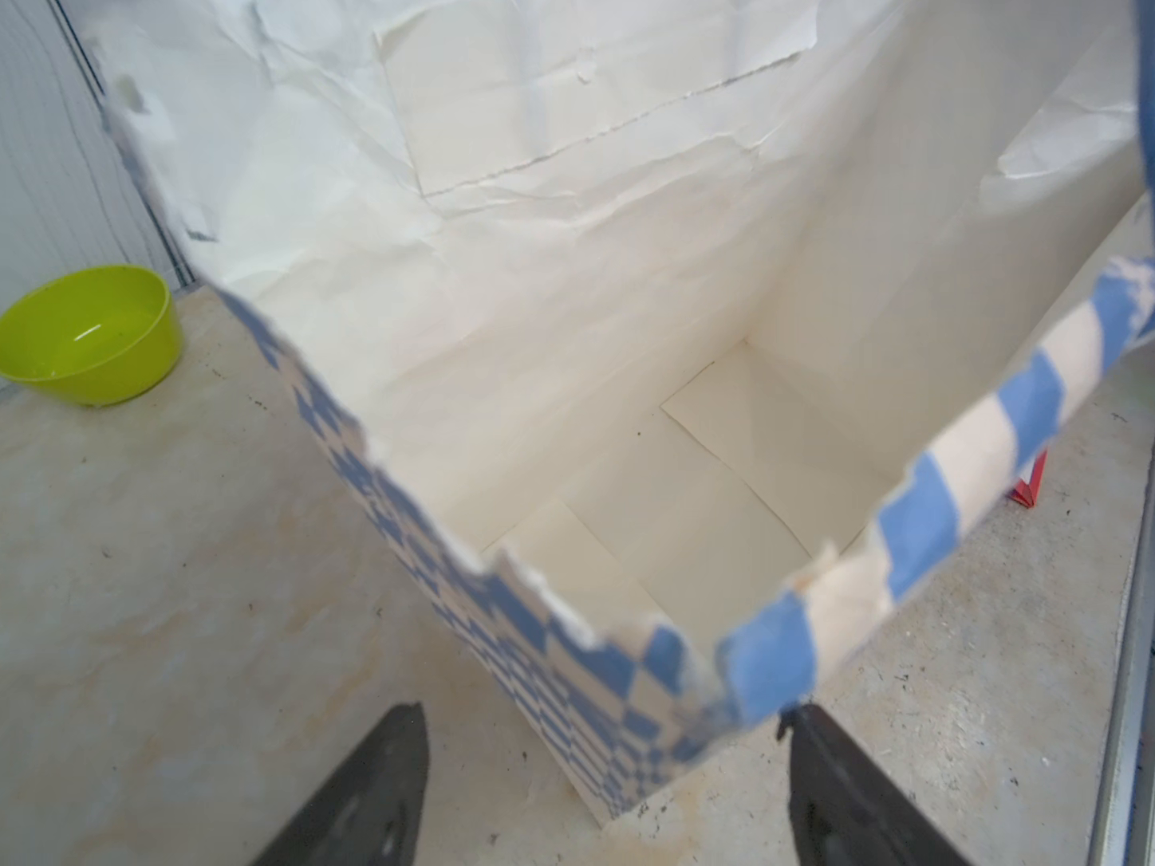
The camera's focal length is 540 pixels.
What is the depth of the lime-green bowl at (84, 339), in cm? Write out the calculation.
Physical span ~ 9.7 cm
Edge pixels: (63, 276), (100, 405)
Span in the image = sqrt((100 - 63)**2 + (405 - 276)**2) = 134 px
Distance = focal length * physical span / span in the image = 540 * 9.7 / 134 = 39.1 cm
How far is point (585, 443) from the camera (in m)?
0.34
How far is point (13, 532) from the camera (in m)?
0.33
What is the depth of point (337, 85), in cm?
12.3
